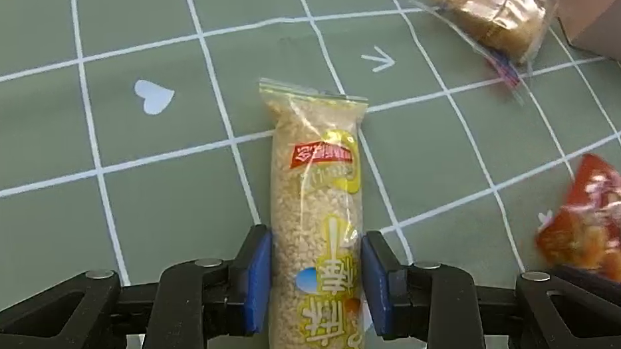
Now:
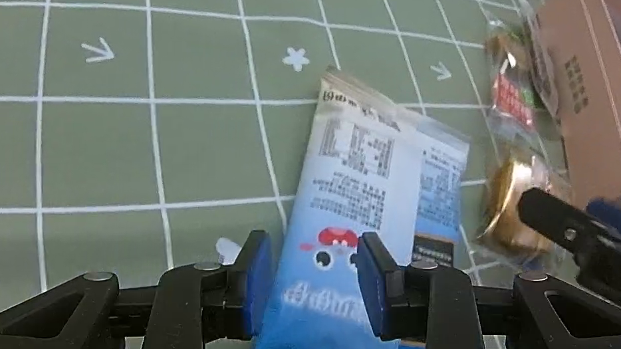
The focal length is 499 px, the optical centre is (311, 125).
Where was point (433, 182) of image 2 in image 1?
moved
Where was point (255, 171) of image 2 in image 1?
[175, 15]
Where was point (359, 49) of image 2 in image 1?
out of view
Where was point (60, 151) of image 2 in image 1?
out of view
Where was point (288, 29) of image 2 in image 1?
out of view
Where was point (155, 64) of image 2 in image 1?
out of view
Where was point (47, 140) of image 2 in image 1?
out of view
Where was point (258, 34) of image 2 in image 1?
out of view
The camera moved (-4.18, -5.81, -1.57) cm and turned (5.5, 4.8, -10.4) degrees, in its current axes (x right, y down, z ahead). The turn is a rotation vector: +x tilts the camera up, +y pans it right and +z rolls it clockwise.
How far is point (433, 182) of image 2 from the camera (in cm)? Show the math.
In image 1: it moved, so can't triangulate
Estimated depth ~ 24.4 cm
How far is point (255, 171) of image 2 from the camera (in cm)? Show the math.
In image 1: (175, 15)
Lens distortion: too large to triangulate
Estimated depth ~ 21.5 cm
